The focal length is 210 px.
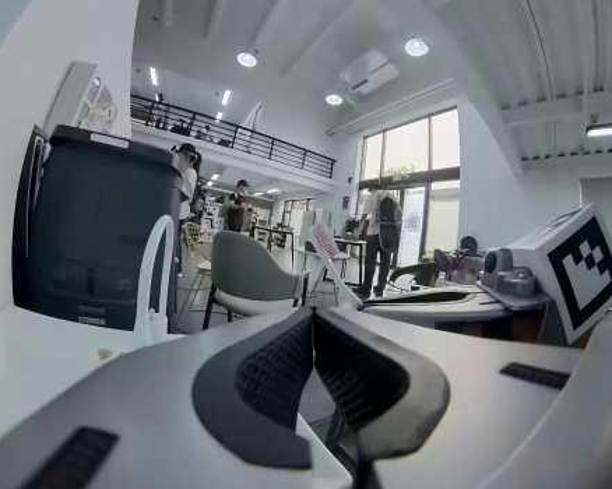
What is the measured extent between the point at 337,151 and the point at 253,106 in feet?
10.42

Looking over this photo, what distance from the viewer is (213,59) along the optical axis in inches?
153.26

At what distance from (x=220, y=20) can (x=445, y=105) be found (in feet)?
18.92

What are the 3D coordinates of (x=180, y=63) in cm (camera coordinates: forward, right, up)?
(373.7, -333.4, 451.3)

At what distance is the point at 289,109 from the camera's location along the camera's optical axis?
5561 millimetres

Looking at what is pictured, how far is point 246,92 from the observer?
15.566 feet

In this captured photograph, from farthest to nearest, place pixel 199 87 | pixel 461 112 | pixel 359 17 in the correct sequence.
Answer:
pixel 199 87
pixel 461 112
pixel 359 17

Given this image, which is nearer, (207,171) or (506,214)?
(506,214)

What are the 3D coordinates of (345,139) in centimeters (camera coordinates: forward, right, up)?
(648.6, 136.7, 355.7)

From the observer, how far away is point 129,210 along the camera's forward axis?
571 mm

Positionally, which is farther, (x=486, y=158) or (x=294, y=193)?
(x=294, y=193)

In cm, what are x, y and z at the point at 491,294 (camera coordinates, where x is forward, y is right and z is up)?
(13.3, 14.0, -4.4)

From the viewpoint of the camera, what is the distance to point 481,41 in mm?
906

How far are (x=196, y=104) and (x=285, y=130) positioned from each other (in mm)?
2763

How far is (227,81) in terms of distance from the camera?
173.75 inches

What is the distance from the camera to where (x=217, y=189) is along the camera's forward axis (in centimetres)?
572.0

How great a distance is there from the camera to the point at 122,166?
52.8cm

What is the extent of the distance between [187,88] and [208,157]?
2118mm

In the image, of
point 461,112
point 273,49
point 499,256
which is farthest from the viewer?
point 273,49

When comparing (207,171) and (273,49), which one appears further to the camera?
(207,171)

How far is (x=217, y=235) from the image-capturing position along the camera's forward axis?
849 mm

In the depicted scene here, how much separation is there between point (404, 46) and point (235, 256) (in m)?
5.48

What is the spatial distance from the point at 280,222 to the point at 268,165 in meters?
1.96
